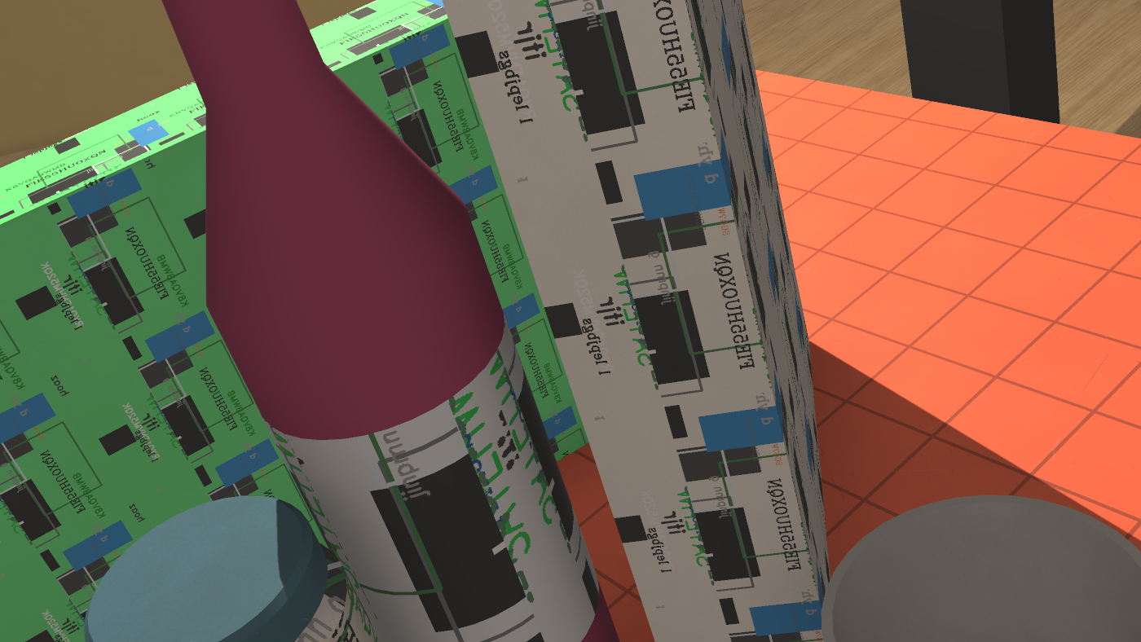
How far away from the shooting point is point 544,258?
325 mm

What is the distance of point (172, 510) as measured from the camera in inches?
18.27

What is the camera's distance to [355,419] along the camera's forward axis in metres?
0.34

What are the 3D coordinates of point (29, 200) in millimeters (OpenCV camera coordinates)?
(-175, -39, 409)

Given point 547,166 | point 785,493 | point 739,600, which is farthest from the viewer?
point 739,600

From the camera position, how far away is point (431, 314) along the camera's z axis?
0.33 meters

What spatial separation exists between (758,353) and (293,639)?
14.0 centimetres

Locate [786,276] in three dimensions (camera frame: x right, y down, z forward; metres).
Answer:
(0.082, -0.017, 0.484)

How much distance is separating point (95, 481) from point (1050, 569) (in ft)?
1.03

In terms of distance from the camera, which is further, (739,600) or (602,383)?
(739,600)

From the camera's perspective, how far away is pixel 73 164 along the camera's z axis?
0.43 meters

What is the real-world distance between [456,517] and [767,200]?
0.549 ft

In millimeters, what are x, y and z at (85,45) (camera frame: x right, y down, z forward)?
(-1442, -821, 3769)

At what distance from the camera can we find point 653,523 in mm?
374

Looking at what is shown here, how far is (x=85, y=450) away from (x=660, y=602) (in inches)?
8.09

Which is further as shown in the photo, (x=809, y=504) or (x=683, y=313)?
(x=809, y=504)

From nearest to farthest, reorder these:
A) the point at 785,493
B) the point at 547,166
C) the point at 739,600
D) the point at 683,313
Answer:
the point at 547,166 < the point at 683,313 < the point at 785,493 < the point at 739,600

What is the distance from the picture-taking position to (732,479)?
36.2 cm

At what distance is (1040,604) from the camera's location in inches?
14.53

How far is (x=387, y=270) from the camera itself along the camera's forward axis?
0.32m

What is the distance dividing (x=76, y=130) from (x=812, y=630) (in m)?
3.95

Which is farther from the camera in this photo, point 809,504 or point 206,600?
point 809,504

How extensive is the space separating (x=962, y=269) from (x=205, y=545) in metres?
0.38
